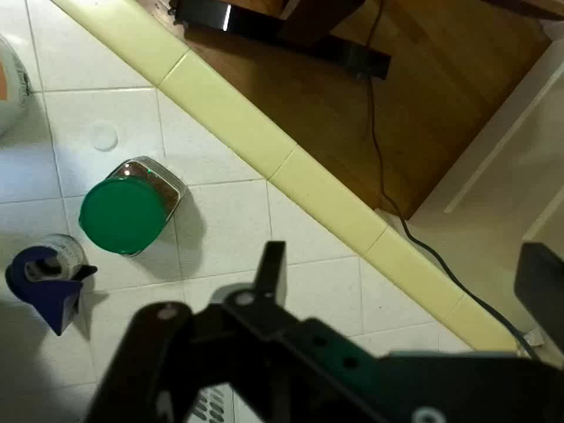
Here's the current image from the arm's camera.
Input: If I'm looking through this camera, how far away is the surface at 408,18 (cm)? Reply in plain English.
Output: The depth of the surface at 408,18 is 148.6 cm.
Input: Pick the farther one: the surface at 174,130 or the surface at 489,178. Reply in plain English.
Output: Of the surface at 174,130 and the surface at 489,178, the one with the larger depth is the surface at 489,178.
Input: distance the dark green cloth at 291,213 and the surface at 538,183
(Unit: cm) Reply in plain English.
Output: The camera can't see the dark green cloth from here.
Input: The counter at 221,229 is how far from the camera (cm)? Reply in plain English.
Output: From the lens, the counter at 221,229 is about 53.3 cm away.
